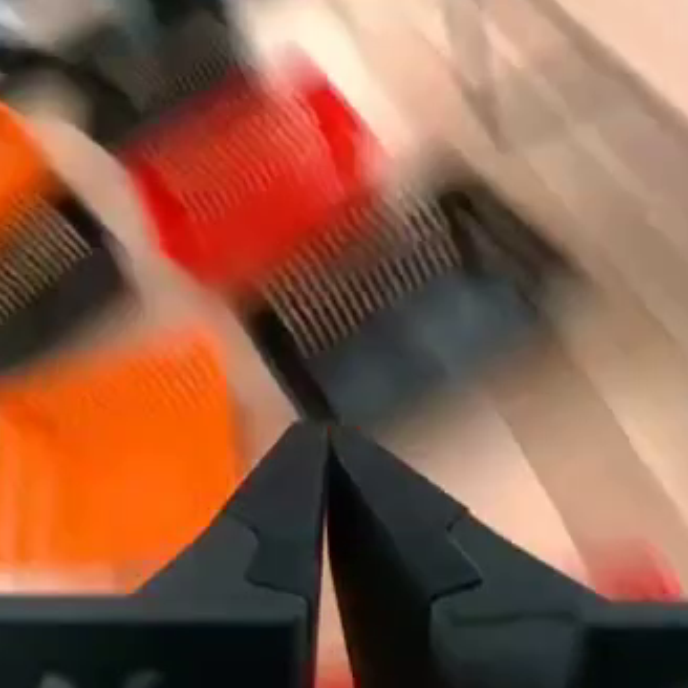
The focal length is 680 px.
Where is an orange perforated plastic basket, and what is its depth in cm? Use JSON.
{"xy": [114, 466], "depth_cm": 42.7}
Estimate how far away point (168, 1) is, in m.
0.609
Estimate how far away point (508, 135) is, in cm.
44.1
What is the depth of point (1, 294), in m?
0.541
